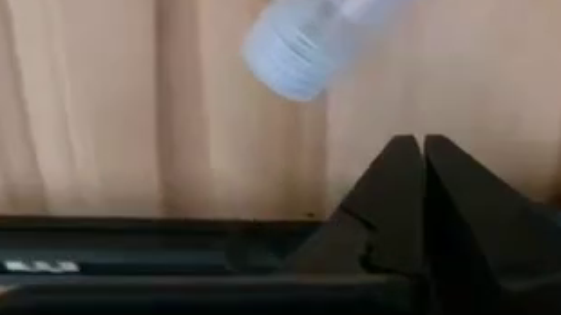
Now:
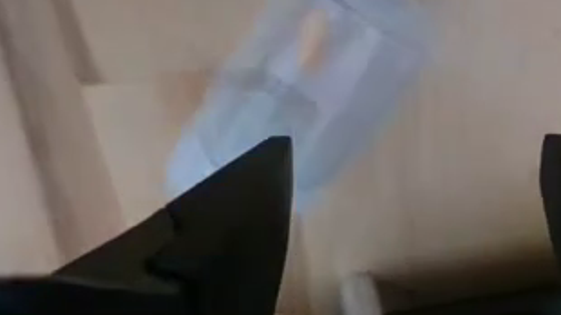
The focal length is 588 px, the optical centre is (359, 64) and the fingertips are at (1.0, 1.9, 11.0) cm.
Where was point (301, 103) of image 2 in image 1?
[336, 15]
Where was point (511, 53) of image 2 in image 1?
[493, 9]
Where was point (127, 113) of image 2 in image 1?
[221, 8]
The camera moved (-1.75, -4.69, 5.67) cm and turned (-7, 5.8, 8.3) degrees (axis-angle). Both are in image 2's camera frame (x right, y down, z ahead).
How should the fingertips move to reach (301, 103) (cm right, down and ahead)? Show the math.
Same point in image 1: (336, 15)
Lens distortion: small
Corrected for the turn = (336, 15) rotated by (7, -5.8, -8.3) degrees = (263, -51)
Disparity in y = -51 - 103 = -154 px
Pixels from centre = -51 - 64 = -115 px
Depth = (focal length × move down - pixels from centre × move ahead) / disparity = (588 × (-4.69) - (-115) × 5.67) / (-154) = (-2757.72 - (-652.05)) / (-154) = -2105.67 / (-154) = 13.7 cm
Right of the camera = (x - centre x) × depth / focal length = (301 - 359) × 13.7 / 588 = -1.4 cm
Down from the camera = (y - centre y) × depth / focal length = (103 - 64) × 13.7 / 588 = 0.9 cm
From the fingertips = (right, down, depth) - fingertips = (-1.4, 0.9, 13.7) - (1.0, 1.9, 11.0) = (-2.4, -1.0, 2.7) cm
Between the fingers? no
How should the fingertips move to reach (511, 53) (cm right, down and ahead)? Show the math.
Same point in image 1: (493, 9)
Lens distortion: small
Corrected for the turn = (493, 9) rotated by (7, -5.8, -8.3) degrees = (419, -78)
Disparity in y = -78 - 53 = -131 px
Pixels from centre = -78 - 64 = -142 px
Depth = (focal length × move down - pixels from centre × move ahead) / disparity = (588 × (-4.69) - (-142) × 5.67) / (-131) = (-2757.72 - (-805.14)) / (-131) = -1952.58 / (-131) = 14.9 cm
Right of the camera = (x - centre x) × depth / focal length = (511 - 359) × 14.9 / 588 = 3.9 cm
Down from the camera = (y - centre y) × depth / focal length = (53 - 64) × 14.9 / 588 = -0.3 cm
From the fingertips = (right, down, depth) - fingertips = (3.9, -0.3, 14.9) - (1.0, 1.9, 11.0) = (2.9, -2.2, 3.9) cm
Between the fingers? no
